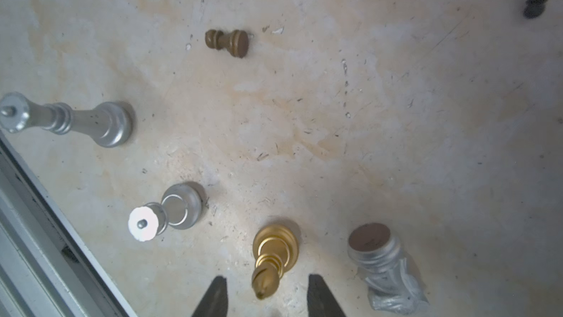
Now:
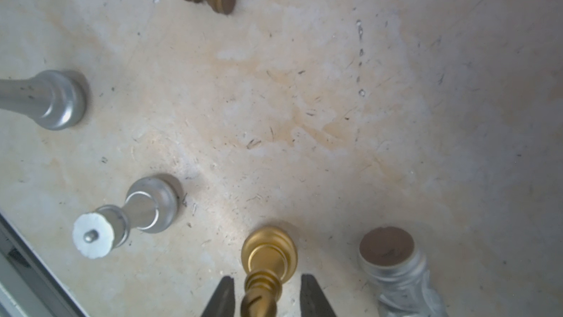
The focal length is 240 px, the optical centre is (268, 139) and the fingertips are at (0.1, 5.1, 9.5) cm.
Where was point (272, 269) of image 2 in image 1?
[278, 254]
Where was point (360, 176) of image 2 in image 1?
[349, 182]
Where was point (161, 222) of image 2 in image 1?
[189, 220]
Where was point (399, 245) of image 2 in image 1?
[379, 235]
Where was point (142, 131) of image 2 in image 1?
[175, 148]
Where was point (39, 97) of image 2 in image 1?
[101, 122]
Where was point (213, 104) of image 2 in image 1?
[230, 125]
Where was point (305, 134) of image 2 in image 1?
[304, 148]
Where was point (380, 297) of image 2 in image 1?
[367, 281]
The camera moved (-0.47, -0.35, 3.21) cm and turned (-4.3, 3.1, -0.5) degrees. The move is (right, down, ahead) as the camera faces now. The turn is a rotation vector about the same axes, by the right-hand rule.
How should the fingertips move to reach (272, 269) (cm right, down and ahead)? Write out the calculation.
In image 1: (278, 254)
Lens distortion: small
With the camera's turn undone = (278, 254) rotated by (4.3, -3.1, 0.5) degrees = (264, 233)
Disparity in y = 233 − 269 = -36 px
Pixels from centre = 233 − 139 = 94 px
Depth = (focal length × move down − pixels from centre × move ahead) ÷ disparity = (240 × (-0.35) − 94 × 3.21) ÷ (-36) = (-84 − 301.74) ÷ (-36) = -385.74 ÷ (-36) = 10.7 cm
Right of the camera ≈ 0.2 cm
Down from the camera ≈ 5.4 cm
From the fingertips = (right, down, depth) − fingertips = (0.2, 5.4, 10.7) − (0.1, 5.1, 9.5) = (0.1, 0.3, 1.2) cm
Would closing now pinch that exact spot? maybe
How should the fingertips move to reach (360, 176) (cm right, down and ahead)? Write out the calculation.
In image 1: (349, 182)
Lens distortion: small
With the camera's turn undone = (349, 182) rotated by (4.3, -3.1, 0.5) degrees = (334, 164)
Disparity in x = 334 − 360 = -26 px
Pixels from centre = 334 − 268 = 66 px
Depth = (focal length × move right − pixels from centre × move ahead) ÷ disparity = (240 × (-0.47) − 66 × 3.21) ÷ (-26) = (-112.8 − 211.86) ÷ (-26) = -324.66 ÷ (-26) = 12.5 cm
Right of the camera = (x − centre x) × depth ÷ focal length = (360 − 268) × 12.5 ÷ 240 = 4.8 cm
Down from the camera = (y − centre y) × depth ÷ focal length = (176 − 139) × 12.5 ÷ 240 = 1.9 cm
From the fingertips = (right, down, depth) − fingertips = (4.8, 1.9, 12.5) − (0.1, 5.1, 9.5) = (4.7, -3.2, 3.0) cm
Would closing now pinch that exact spot? no
